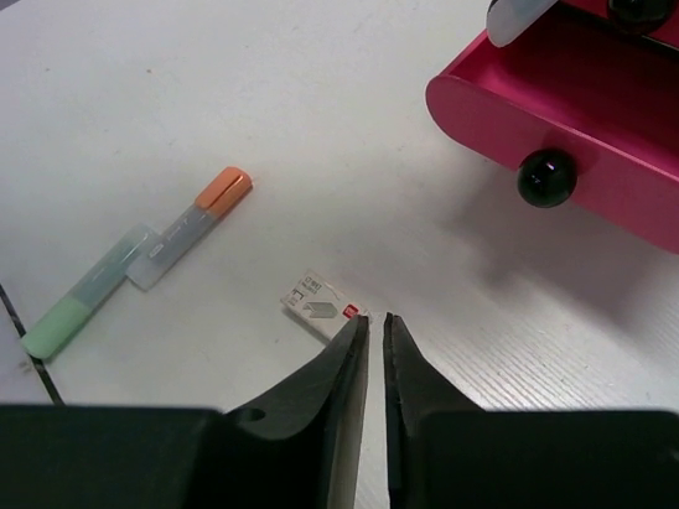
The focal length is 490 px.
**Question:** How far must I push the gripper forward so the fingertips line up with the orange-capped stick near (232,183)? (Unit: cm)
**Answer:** About 21 centimeters.

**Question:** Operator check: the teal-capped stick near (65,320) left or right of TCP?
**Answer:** Pretty sure it's left.

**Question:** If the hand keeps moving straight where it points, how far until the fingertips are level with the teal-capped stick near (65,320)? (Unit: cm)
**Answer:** Roughly 11 centimeters.

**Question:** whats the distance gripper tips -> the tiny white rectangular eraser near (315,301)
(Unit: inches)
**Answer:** roughly 7 inches

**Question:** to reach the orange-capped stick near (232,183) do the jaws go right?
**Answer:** no

